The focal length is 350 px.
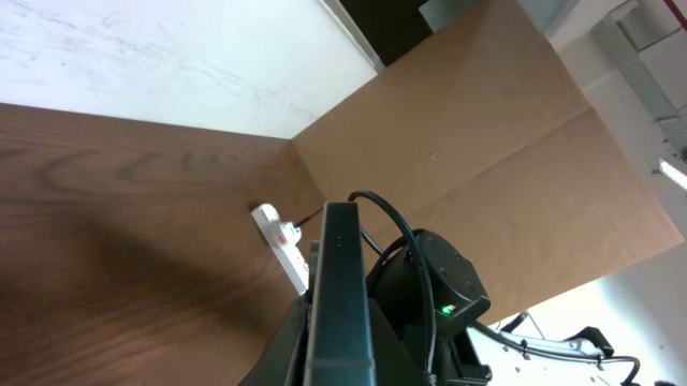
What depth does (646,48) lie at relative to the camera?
8.556 feet

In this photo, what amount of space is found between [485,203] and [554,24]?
195.3cm

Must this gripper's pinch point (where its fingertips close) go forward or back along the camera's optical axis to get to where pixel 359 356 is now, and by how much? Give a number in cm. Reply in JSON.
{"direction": "back", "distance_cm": 3.0}

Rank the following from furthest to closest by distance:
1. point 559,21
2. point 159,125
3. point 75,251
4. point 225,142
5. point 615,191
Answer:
point 559,21
point 615,191
point 225,142
point 159,125
point 75,251

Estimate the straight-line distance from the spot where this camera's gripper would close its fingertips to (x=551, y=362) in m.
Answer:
0.318

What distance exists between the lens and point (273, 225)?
73.3cm

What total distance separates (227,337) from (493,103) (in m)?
0.861

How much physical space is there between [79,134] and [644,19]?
11.594 ft

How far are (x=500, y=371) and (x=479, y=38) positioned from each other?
0.914m

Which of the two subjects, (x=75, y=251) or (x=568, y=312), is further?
(x=568, y=312)

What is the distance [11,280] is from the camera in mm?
330

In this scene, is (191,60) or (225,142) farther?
(225,142)

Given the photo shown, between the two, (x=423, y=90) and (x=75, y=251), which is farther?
(x=423, y=90)

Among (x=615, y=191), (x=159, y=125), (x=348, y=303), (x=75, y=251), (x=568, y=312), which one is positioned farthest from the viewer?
(x=568, y=312)

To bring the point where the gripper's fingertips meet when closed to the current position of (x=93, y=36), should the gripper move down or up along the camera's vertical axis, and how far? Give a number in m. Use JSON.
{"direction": "up", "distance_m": 0.216}

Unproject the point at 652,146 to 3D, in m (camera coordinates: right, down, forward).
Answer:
(2.559, -0.395, 2.887)

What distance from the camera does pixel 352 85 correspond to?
102.8cm

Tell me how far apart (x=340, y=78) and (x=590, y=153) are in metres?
0.675

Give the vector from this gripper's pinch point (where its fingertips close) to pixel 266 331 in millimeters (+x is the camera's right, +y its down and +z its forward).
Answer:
(-133, 200, 491)

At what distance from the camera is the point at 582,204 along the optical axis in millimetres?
898

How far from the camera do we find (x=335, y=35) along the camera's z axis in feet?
2.341

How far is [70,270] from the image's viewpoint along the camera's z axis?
0.377 metres

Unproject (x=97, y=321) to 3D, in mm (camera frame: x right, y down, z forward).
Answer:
(-269, 138, 373)

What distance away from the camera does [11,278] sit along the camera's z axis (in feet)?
1.085

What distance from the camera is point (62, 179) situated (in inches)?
16.77

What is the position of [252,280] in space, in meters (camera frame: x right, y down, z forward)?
(-0.169, 0.157, 0.629)

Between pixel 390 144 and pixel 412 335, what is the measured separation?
872mm
